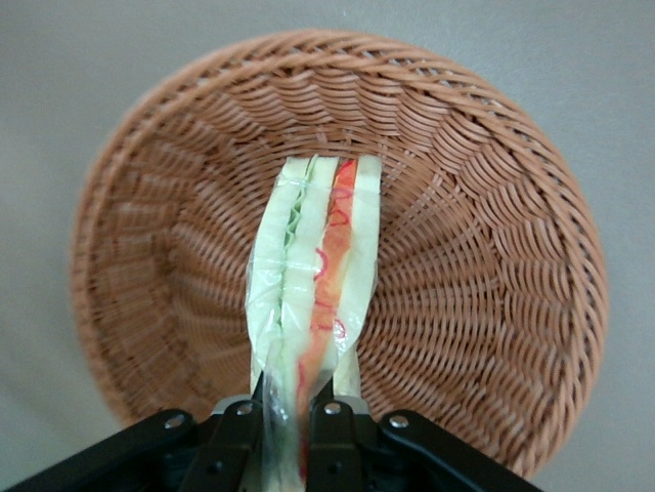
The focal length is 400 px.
Q1. quick check: the sandwich at [312, 278] or the reddish-brown wicker basket at [481, 257] closer to cam? Answer in JSON.
A1. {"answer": "sandwich"}

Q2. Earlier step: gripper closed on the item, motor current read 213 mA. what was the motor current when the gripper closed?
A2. It was 213 mA

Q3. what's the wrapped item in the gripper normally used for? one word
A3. Eating

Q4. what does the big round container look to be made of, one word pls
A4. Wicker

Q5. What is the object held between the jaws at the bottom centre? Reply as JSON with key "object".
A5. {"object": "wrapped sandwich"}

